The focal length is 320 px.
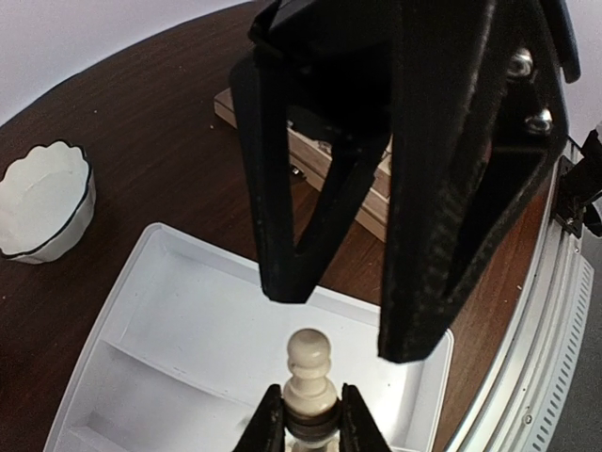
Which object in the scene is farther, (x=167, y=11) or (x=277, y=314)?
(x=167, y=11)

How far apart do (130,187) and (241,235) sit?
0.137 m

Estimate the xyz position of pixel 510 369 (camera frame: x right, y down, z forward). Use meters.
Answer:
(0.213, 0.142, 0.269)

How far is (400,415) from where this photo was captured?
235 mm

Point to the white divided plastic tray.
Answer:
(179, 282)

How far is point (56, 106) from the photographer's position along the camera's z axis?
13.40 inches

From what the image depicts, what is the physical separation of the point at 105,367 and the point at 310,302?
18.4 centimetres

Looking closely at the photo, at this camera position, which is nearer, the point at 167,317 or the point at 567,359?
the point at 167,317

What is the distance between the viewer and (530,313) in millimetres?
305

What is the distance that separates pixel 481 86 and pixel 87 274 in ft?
1.054

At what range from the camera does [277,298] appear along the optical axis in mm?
95

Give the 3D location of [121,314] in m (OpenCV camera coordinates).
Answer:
(-0.151, 0.063, 0.220)

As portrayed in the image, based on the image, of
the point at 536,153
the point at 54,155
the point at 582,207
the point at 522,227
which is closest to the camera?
the point at 536,153

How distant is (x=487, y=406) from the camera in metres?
0.248

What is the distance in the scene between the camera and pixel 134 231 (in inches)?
10.95

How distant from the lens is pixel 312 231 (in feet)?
0.349

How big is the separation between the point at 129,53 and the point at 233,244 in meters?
0.413

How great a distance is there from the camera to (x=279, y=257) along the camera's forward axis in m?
0.094
